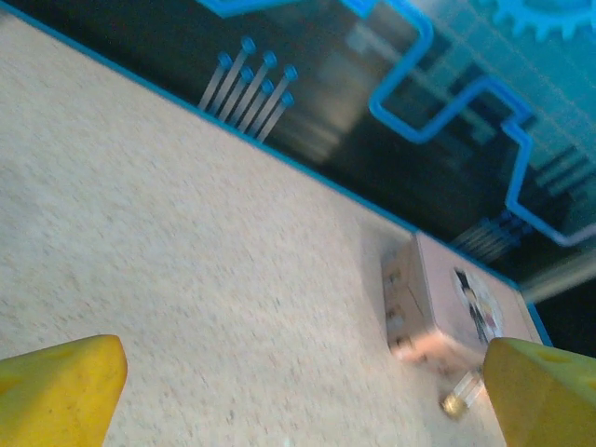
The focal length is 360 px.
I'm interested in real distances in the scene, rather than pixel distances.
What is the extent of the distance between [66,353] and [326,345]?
1.311 feet

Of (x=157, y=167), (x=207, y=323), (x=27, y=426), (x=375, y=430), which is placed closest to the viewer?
(x=27, y=426)

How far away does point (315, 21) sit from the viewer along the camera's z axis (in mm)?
503

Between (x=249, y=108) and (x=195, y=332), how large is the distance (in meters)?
0.382

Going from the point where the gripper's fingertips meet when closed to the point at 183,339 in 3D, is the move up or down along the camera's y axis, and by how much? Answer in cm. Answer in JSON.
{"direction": "down", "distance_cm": 8.0}

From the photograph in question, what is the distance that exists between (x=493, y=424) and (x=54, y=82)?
770 millimetres

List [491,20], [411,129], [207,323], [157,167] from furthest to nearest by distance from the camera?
[411,129] > [491,20] > [157,167] > [207,323]

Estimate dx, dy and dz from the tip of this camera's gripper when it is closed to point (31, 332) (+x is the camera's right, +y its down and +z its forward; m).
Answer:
(-0.215, 0.054, 0.194)

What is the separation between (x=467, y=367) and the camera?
507 mm

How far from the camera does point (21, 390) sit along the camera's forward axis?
0.065 meters

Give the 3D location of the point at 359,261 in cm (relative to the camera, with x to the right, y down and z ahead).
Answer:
(10.0, 6.2, 58.7)

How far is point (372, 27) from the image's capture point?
50.7cm

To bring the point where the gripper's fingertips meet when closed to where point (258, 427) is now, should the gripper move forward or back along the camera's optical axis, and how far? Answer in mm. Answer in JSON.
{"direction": "forward", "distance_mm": 250}

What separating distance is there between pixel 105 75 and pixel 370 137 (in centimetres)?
42.1

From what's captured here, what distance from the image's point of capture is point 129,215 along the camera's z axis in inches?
15.70

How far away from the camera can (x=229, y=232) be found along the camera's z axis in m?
0.467

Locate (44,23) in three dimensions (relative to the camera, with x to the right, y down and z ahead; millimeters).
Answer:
(-362, -284, 512)

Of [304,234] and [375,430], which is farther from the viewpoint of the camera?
[304,234]

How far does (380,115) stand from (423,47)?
0.119 m

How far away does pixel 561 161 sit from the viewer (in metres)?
0.659

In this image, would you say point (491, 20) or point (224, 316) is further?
point (491, 20)

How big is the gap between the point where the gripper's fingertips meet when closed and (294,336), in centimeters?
35.2

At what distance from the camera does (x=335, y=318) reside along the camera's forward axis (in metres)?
0.483

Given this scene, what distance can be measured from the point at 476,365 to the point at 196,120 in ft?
1.783

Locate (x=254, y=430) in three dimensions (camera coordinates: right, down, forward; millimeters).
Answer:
(-41, 197, 341)

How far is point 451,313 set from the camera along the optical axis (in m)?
0.490

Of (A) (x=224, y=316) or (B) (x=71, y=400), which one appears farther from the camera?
(A) (x=224, y=316)
